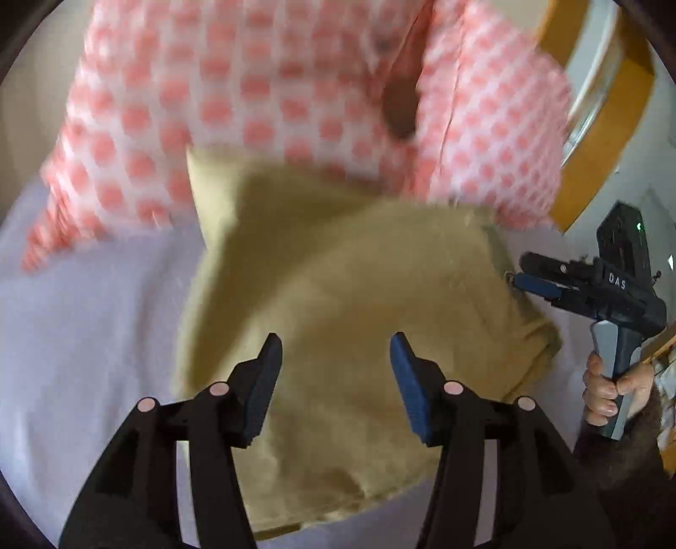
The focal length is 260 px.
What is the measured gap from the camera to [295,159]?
0.740ft

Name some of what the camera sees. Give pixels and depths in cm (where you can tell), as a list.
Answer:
- lavender bed sheet (85, 338)
- khaki pants (338, 304): 17.5 cm

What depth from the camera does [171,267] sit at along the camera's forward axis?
0.18m

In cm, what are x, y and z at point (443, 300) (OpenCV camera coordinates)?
(8.8, 2.0, 19.9)

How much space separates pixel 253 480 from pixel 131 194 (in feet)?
0.76

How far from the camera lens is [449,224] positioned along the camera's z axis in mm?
265

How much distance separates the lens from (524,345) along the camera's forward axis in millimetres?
186

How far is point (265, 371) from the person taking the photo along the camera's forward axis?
9.1cm

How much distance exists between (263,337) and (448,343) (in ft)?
0.42

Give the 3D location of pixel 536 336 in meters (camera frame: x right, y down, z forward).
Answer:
(0.195, 0.059, 0.194)

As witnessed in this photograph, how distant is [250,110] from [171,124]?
7.1cm

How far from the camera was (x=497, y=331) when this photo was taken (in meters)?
0.19

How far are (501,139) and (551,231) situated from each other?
383 mm

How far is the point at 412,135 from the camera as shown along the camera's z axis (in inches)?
14.14

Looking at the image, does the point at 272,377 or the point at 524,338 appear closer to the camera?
the point at 272,377

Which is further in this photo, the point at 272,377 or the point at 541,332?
the point at 541,332

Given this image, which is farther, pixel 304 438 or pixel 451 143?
pixel 451 143

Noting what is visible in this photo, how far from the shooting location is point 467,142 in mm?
309
